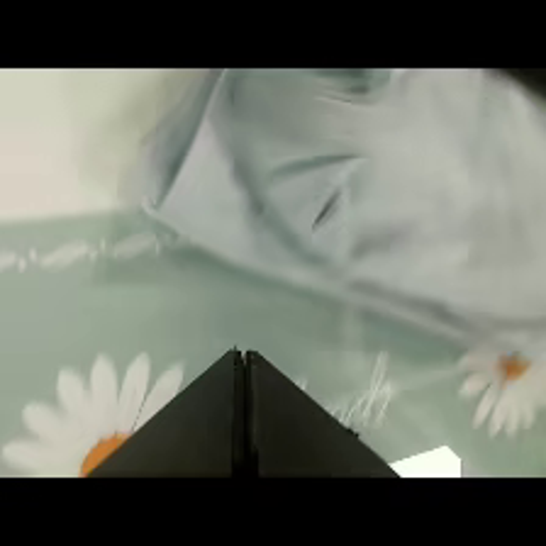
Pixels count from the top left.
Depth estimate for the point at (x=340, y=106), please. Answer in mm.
Approximately 353mm.
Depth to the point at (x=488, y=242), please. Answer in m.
Approximately 0.42m.
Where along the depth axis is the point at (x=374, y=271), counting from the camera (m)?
Approximately 0.38m.
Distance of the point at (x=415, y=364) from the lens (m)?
Approximately 0.40m.
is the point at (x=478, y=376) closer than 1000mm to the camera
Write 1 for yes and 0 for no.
1
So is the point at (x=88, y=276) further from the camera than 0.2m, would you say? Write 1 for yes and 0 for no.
1
